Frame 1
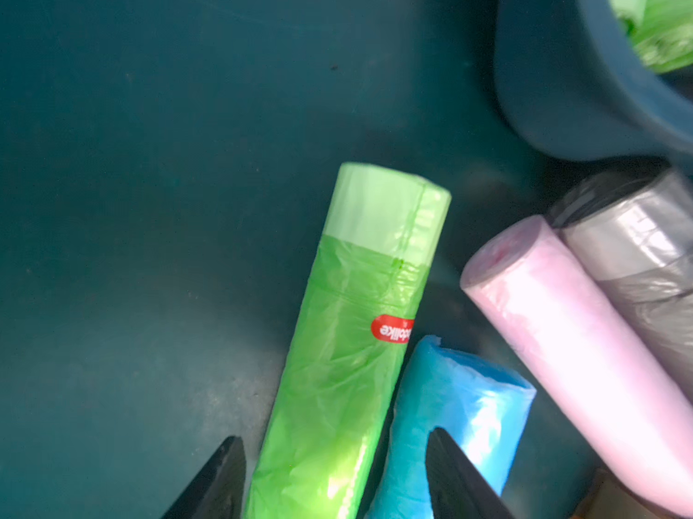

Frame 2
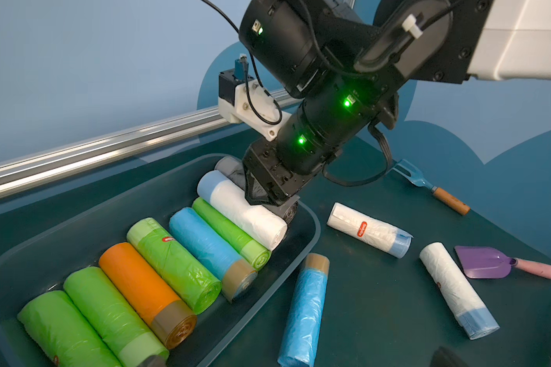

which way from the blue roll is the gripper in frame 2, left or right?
right
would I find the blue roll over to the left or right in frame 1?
right
